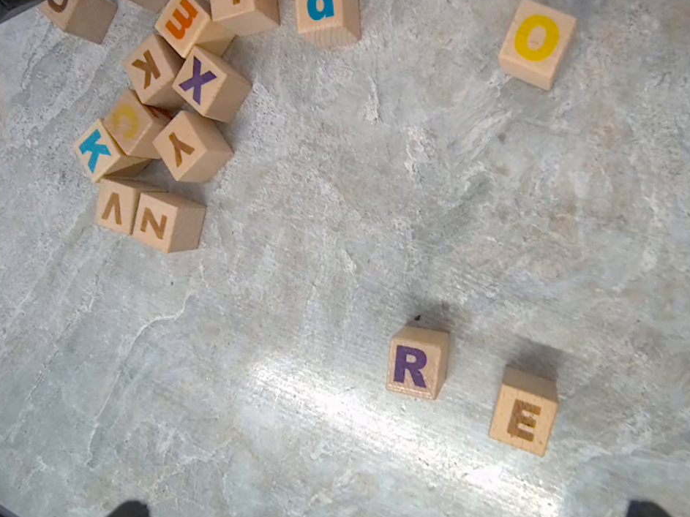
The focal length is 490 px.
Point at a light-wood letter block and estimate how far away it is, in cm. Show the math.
Pixel: (420, 349)
Opposite edges: (388, 356), (446, 367)
Size in the image = √((446 - 388)² + (367 - 356)²) = 59 px
Actual size ≈ 3.3 cm
Depth = focal length · actual size / size in the image = 490 · 3.3 / 59 = 27.4 cm
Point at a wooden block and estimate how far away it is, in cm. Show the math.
Pixel: (541, 29)
Opposite edges: (508, 32), (563, 55)
Size in the image = √((563 - 508)² + (55 - 32)²) = 60 px
Actual size ≈ 2.9 cm
Depth = focal length · actual size / size in the image = 490 · 2.9 / 60 = 23.7 cm
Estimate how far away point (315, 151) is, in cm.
31.4
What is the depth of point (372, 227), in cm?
30.7
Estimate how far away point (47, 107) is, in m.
0.37
